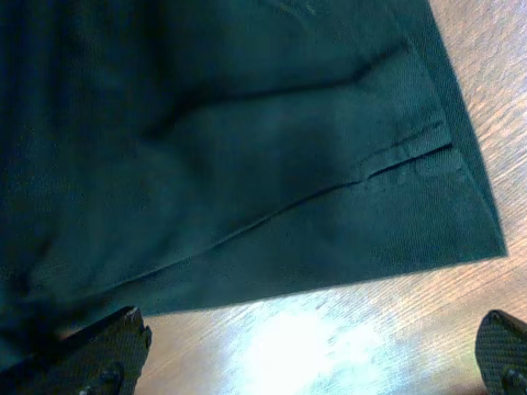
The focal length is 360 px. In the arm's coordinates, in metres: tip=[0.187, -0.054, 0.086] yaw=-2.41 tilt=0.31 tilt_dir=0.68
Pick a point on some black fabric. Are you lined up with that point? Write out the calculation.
Black fabric: pixel (223, 155)
Going straight down, the gripper lands at: (372, 191)
Error right in the image ≈ -0.085 m
Error up in the image ≈ 0.010 m
Image right, in the arm's axes = (cos(yaw), sin(yaw)) = (cos(-2.41), sin(-2.41)) = (-0.744, -0.668)
Image up, in the arm's axes = (-sin(yaw), cos(yaw)) = (0.668, -0.744)
Move = error right × image right + error up × image up = -0.085 × (-0.744, -0.668) + 0.010 × (0.668, -0.744) = (0.070, 0.049) m
Goal = tip + move = (0.187, -0.054) + (0.070, 0.049) = (0.257, -0.005) m
Distance to move = √(0.070² + 0.049²) = 0.085 m
Lined up (within 0.02 m)? 0.085 ≥ 0.02, so no
